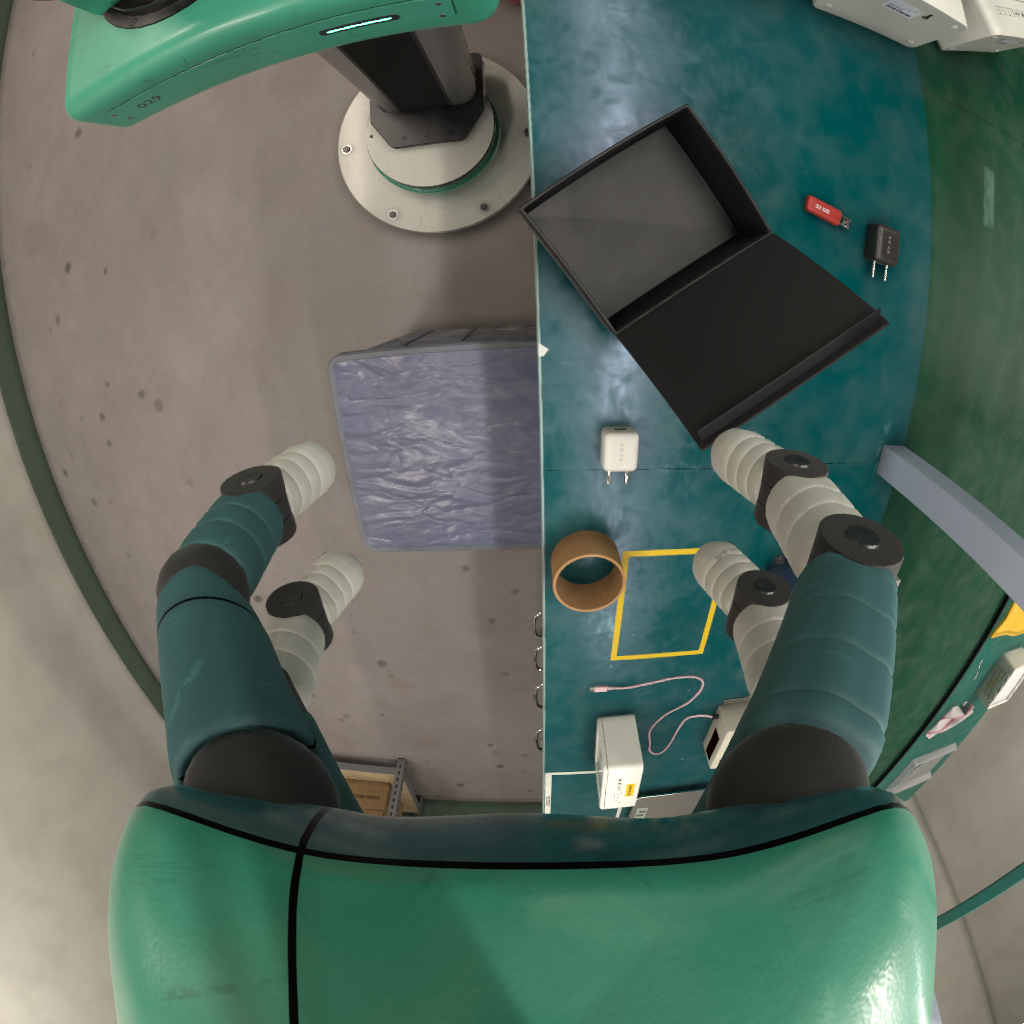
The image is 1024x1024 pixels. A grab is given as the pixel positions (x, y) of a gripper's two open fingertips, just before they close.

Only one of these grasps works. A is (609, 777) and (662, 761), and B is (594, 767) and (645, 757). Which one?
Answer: B

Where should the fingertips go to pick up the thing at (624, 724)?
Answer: [[593, 774], [646, 758]]

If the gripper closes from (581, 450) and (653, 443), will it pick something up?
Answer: Yes

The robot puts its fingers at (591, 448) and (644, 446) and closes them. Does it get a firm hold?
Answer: Yes

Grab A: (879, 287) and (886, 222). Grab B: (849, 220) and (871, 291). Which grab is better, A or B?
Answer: A

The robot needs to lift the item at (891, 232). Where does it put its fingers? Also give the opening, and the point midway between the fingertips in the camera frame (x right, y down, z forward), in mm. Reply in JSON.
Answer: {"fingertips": [[866, 215], [884, 286]], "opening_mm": 83, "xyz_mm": [394, -282, 363]}

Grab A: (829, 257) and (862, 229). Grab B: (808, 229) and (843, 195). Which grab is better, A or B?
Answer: B

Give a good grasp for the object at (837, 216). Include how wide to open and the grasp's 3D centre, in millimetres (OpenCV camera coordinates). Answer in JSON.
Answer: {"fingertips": [[823, 231], [830, 195]], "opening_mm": 43, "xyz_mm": [324, -307, 355]}

